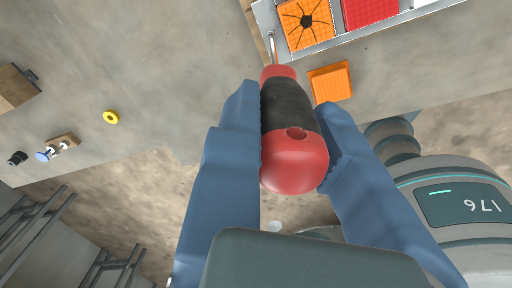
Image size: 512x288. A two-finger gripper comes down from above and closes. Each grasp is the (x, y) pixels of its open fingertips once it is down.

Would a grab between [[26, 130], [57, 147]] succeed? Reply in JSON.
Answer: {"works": false, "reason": "finger_hits_object"}

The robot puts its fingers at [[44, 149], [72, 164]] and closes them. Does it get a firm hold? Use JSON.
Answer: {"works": false, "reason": "finger_hits_object"}

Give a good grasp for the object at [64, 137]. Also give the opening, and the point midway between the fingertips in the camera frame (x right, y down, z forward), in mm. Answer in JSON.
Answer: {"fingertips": [[44, 140], [63, 157]], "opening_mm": 59, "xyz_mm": [-515, 13, 621]}

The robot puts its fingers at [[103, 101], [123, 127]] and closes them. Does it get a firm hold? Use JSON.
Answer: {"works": true}

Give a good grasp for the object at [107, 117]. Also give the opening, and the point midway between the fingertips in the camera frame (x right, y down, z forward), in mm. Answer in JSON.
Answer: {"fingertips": [[101, 106], [123, 123]], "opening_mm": 57, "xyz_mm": [-334, -66, 567]}

